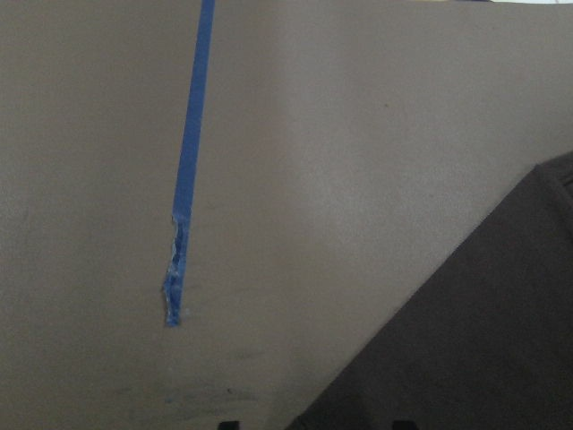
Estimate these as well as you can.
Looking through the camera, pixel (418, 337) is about 7 in away.
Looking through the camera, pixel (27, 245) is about 8 in away.
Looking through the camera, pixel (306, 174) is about 9 in away.
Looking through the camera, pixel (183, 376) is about 7 in away.
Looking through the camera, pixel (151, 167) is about 9 in away.
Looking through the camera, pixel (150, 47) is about 11 in away.
